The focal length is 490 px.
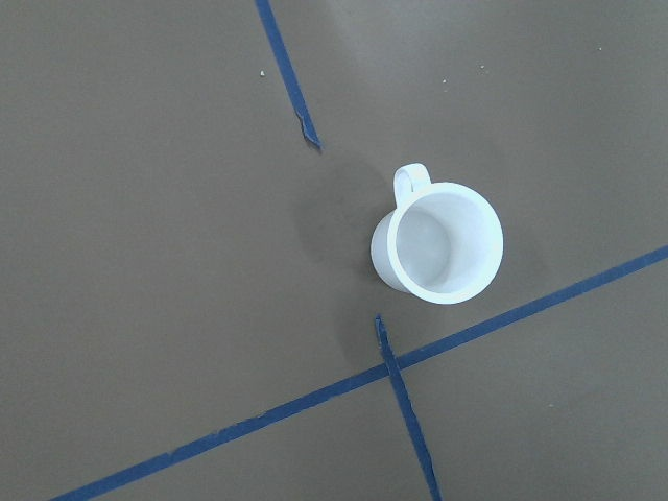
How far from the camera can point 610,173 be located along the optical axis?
1.325ft

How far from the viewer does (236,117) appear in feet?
1.177

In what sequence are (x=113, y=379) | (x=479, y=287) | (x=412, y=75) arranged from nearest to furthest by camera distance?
1. (x=479, y=287)
2. (x=113, y=379)
3. (x=412, y=75)

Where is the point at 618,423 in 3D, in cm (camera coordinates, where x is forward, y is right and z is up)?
(38.5, 22.6, -13.5)

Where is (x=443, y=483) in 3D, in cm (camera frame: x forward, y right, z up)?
(35.9, 8.0, -17.1)

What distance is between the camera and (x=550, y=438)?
37.5cm

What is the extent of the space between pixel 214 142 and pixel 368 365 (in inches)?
7.84

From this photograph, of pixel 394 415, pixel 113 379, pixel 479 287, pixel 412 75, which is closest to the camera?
pixel 479 287

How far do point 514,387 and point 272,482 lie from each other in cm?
19.3

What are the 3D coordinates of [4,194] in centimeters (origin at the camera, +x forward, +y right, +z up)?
(32.9, -22.4, 4.0)

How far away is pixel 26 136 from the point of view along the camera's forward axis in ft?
1.097

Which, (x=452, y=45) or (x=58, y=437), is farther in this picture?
(x=452, y=45)

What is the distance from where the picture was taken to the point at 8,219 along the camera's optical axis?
1.076 feet

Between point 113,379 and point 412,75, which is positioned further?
point 412,75

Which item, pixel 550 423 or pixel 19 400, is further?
pixel 550 423

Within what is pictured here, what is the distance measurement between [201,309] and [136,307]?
44mm

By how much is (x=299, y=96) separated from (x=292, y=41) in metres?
0.044

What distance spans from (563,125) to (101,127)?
0.358m

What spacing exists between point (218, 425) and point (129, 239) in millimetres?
143

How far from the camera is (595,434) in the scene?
38.1 centimetres

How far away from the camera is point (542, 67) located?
15.85 inches

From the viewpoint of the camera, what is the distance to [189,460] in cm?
33.2

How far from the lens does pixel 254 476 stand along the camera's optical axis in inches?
13.31
